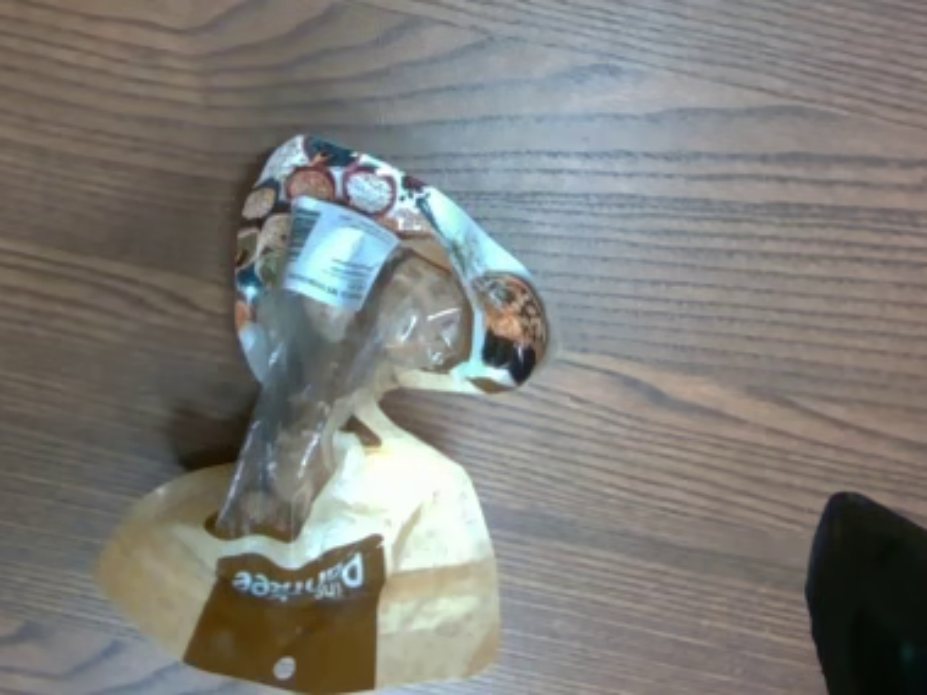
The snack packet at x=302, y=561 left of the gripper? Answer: yes
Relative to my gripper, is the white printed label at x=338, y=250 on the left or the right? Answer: left
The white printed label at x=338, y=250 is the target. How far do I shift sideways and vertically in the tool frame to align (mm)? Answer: left: 14mm, then down: 53mm
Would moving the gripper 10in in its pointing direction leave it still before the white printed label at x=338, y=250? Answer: no
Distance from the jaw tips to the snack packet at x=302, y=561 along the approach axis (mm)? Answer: 141mm
